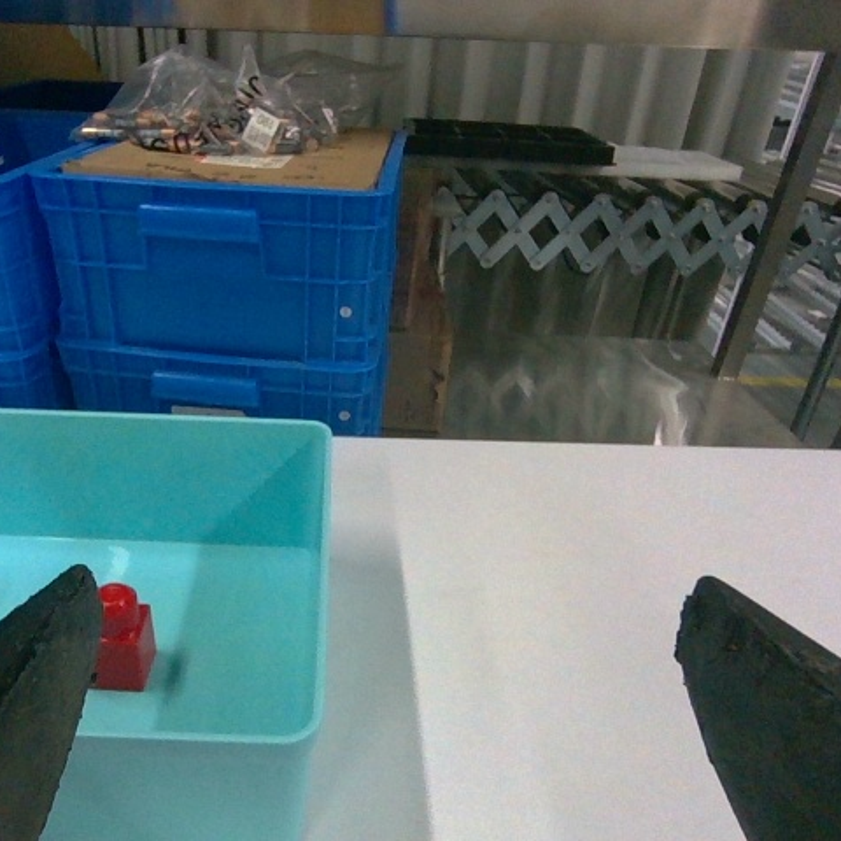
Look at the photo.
What vertical offset, in the gripper frame, lies between the blue box @ (279, 738) and the gripper's approach axis? Report lengths in centimeters. -> 14.5 centimeters down relative to the gripper axis.
What is the lateral distance, with direction, from the gripper tips to the blue box @ (279, 738)? Report lengths in centimeters. -> 2.5 centimeters to the left to line up with the blue box @ (279, 738).
How much further along its pointing direction must the tool tip go to reach the level of the blue box @ (279, 738)? Report lengths in centimeters. -> It's 8.4 centimeters.
